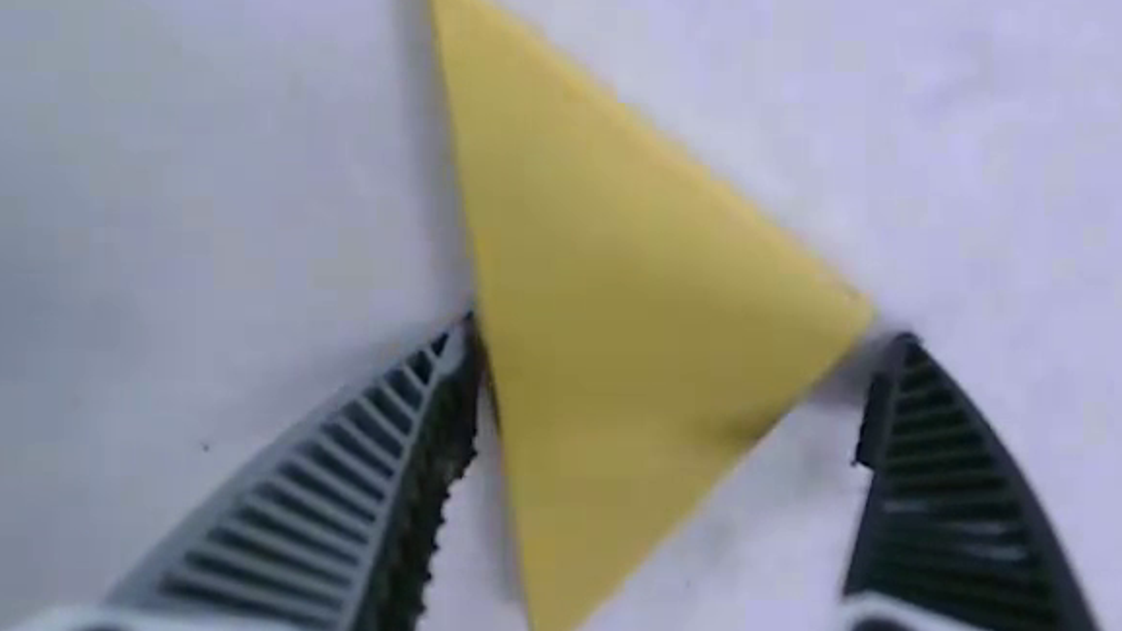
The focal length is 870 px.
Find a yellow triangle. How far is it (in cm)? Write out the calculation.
Pixel: (655, 321)
Endpoints: (477, 310), (809, 255)
Apparent size = sqrt((809 - 477)**2 + (310 - 255)**2) = 337 px
True size ~ 4.2 cm
Depth = focal length * true size / apparent size = 870 * 4.2 / 337 = 10.8 cm
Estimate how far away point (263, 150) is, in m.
0.110
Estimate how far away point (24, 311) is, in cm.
11.9
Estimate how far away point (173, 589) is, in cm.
8.0
